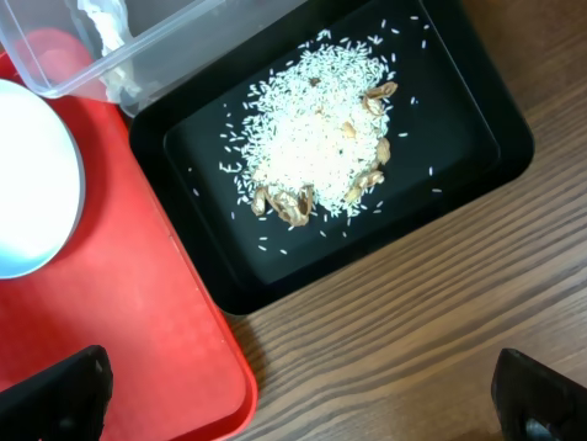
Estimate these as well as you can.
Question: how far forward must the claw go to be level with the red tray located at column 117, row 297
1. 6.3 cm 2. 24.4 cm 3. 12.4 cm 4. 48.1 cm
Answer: 2

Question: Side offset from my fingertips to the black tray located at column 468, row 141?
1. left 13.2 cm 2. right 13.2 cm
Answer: 2

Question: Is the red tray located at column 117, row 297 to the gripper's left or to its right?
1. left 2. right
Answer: 1

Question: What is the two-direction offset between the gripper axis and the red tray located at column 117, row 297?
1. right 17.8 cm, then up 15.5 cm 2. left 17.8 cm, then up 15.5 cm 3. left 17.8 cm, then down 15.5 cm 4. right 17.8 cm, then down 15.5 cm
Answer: 3

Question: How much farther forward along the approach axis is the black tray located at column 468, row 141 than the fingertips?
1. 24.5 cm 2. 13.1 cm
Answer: 1

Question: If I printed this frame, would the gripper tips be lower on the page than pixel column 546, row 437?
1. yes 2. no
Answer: 2

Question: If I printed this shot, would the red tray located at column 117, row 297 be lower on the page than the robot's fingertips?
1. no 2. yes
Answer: 1

